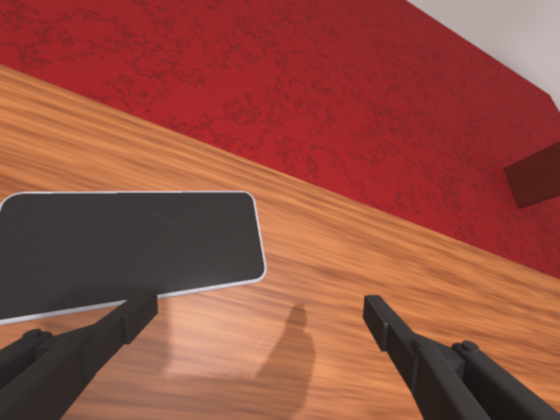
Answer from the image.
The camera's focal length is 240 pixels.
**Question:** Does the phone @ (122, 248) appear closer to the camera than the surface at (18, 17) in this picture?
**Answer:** Yes

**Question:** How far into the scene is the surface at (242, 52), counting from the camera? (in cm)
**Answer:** The camera is 160.8cm from the surface at (242, 52).

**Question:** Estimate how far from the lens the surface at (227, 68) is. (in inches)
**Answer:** Depth: 58.6in.

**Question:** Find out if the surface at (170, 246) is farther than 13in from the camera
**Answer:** No

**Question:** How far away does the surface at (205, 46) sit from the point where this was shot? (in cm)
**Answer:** Somewhere near 149.8cm.

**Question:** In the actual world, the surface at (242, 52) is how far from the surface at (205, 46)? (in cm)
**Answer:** About 24.6cm, straight-line.

